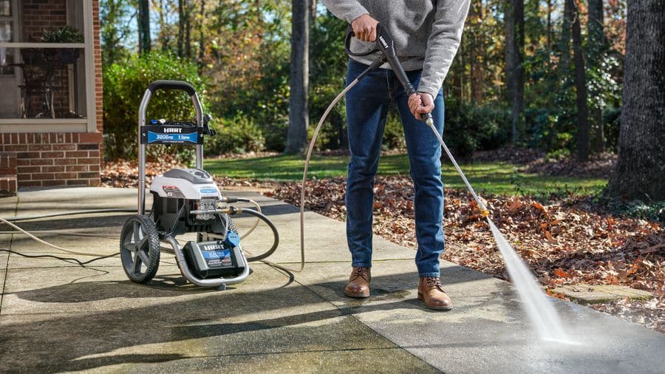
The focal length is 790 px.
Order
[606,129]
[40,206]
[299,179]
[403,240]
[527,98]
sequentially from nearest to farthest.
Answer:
[403,240]
[40,206]
[299,179]
[606,129]
[527,98]

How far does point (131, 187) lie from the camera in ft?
32.2

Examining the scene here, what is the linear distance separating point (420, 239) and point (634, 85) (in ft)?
17.5

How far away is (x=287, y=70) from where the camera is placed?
2741cm

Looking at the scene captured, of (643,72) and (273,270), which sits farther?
(643,72)

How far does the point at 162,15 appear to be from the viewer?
2850cm

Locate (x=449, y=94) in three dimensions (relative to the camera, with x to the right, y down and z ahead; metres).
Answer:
(2.89, -2.29, 19.44)

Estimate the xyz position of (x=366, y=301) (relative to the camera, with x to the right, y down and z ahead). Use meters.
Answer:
(0.17, 0.57, 3.88)

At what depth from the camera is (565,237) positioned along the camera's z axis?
6.30m

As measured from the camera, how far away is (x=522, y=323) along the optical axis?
3.51 meters

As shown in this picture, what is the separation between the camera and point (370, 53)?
3914 millimetres

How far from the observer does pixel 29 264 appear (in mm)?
4719

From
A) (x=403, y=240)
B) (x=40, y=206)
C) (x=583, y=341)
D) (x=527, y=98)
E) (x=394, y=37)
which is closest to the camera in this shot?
(x=583, y=341)

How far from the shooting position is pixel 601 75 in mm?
16469

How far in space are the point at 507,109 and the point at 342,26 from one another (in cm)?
662

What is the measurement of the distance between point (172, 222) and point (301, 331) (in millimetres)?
1170

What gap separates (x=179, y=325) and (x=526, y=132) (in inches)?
678

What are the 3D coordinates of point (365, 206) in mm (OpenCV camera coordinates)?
(168, 100, 4027)

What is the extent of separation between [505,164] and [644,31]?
8.14 metres

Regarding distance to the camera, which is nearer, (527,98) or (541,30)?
(541,30)

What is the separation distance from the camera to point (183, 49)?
2738 centimetres

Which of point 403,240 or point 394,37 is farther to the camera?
point 403,240

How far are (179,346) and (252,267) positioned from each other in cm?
164
